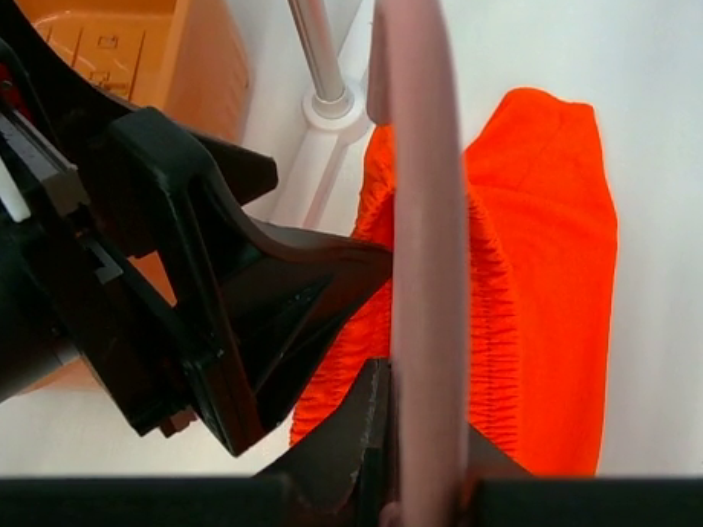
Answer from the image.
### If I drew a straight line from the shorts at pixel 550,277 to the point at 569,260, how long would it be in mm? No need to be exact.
Around 23 mm

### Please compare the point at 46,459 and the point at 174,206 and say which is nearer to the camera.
The point at 174,206

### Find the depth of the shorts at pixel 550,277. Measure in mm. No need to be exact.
Around 451 mm

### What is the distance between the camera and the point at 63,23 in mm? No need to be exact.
Around 601 mm

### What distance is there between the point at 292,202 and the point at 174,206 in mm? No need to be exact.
Around 403 mm

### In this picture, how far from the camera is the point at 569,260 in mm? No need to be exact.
Around 458 mm

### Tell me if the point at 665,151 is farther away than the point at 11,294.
Yes

